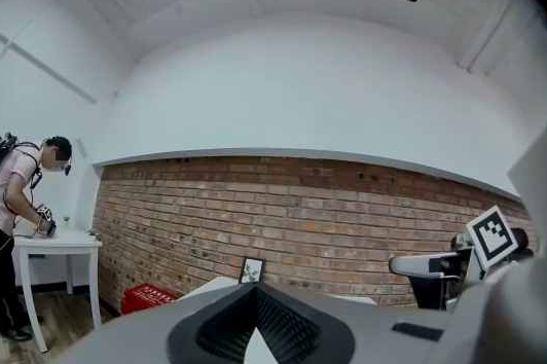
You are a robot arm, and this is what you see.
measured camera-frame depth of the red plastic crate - 737 mm
